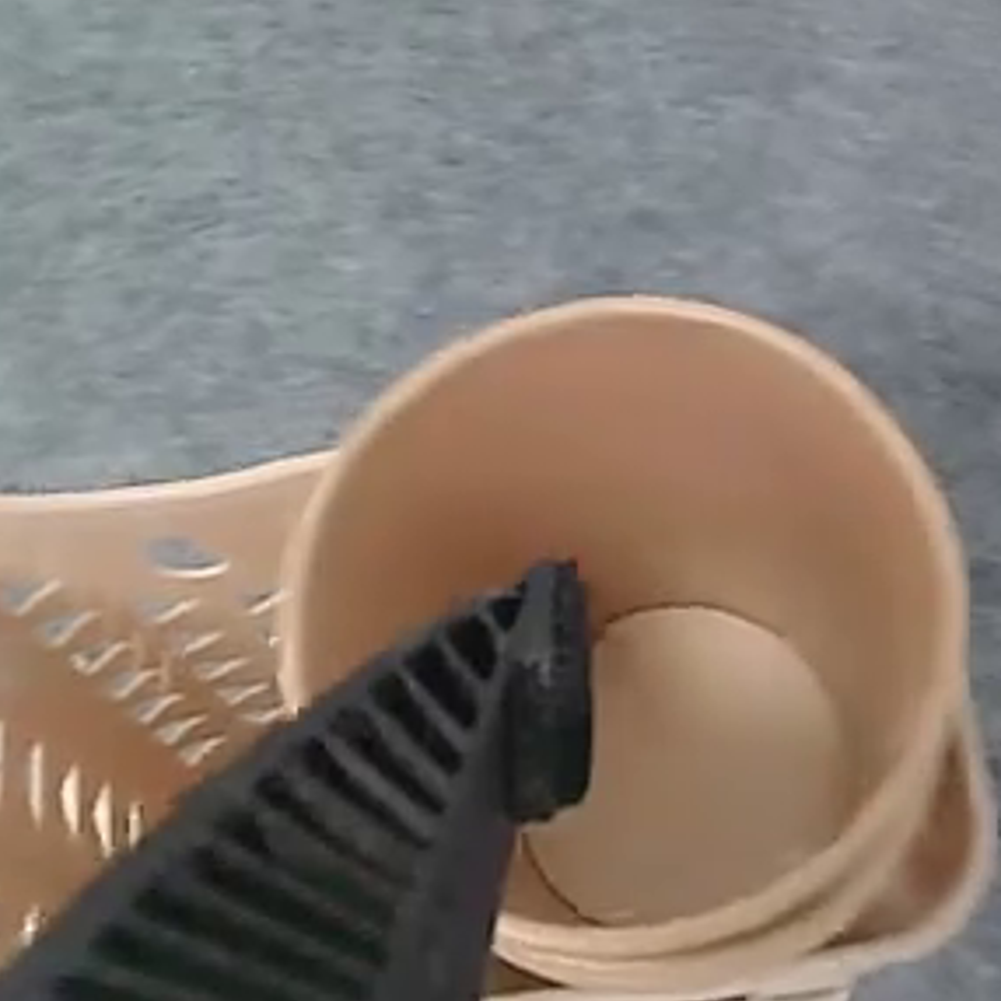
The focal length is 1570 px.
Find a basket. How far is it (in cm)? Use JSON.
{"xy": [33, 663], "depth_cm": 24.5}
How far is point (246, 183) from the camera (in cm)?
43.8
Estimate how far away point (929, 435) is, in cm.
39.9
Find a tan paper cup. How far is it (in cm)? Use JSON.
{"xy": [754, 523], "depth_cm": 22.9}
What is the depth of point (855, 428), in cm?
19.7
